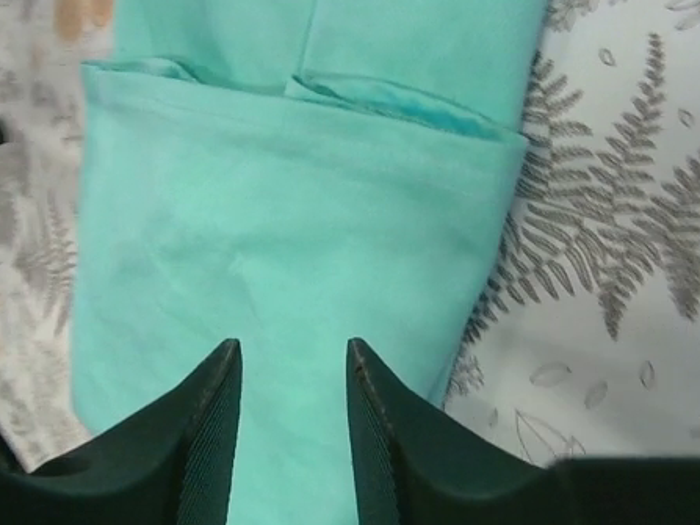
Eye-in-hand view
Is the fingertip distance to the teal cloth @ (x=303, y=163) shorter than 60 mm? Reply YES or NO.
NO.
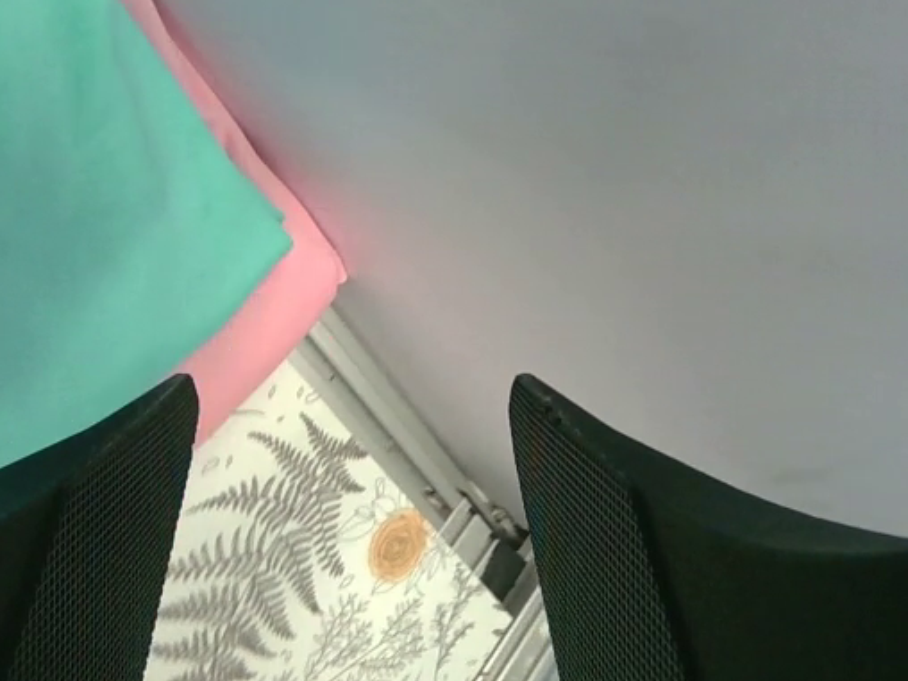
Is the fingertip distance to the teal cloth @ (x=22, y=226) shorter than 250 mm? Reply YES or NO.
YES.
